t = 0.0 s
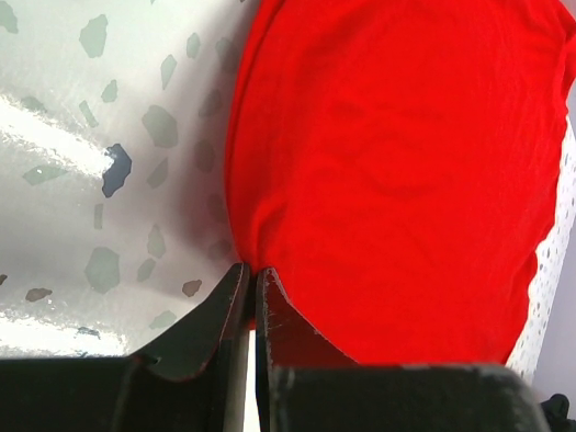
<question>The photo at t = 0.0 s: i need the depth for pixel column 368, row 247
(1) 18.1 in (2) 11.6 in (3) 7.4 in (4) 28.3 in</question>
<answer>(2)</answer>
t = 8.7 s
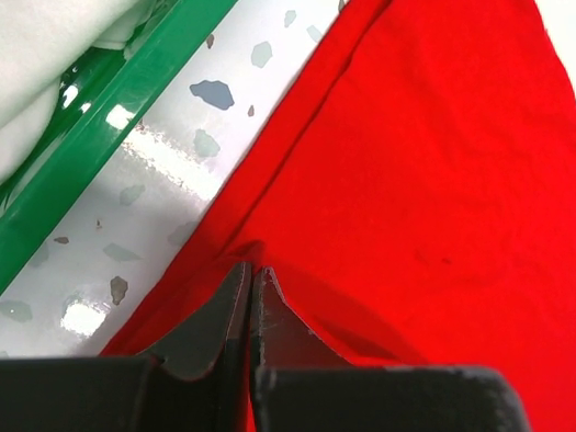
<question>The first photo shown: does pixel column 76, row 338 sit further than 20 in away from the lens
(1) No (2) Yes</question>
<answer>(1)</answer>
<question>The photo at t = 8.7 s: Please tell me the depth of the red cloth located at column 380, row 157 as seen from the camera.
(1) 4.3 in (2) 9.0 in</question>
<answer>(2)</answer>
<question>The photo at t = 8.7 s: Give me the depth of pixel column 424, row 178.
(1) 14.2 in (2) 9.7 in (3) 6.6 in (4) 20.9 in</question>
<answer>(2)</answer>
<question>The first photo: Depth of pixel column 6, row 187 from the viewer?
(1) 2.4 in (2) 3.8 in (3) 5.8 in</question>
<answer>(3)</answer>
